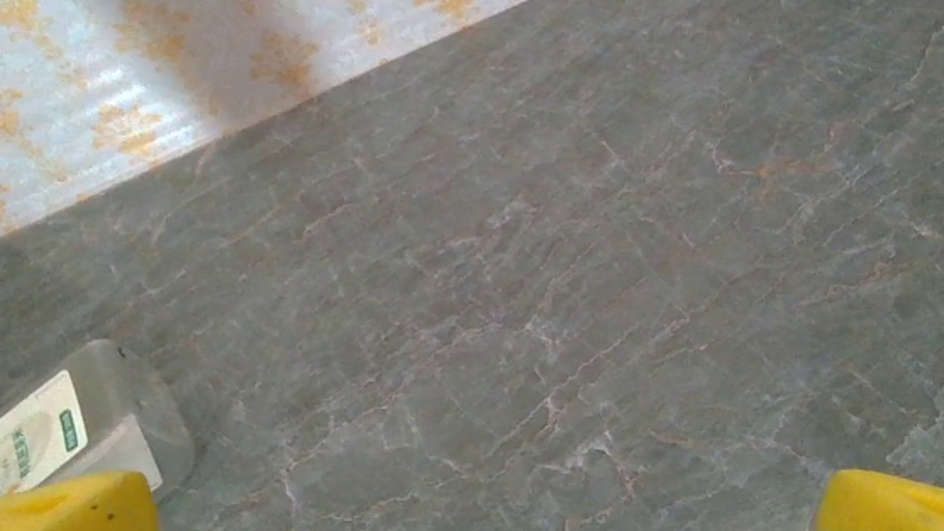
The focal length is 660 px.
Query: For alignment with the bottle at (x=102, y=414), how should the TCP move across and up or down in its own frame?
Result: 18.8 cm to the left, 14.1 cm down
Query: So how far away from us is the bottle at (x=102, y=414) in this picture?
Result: 32.3 cm
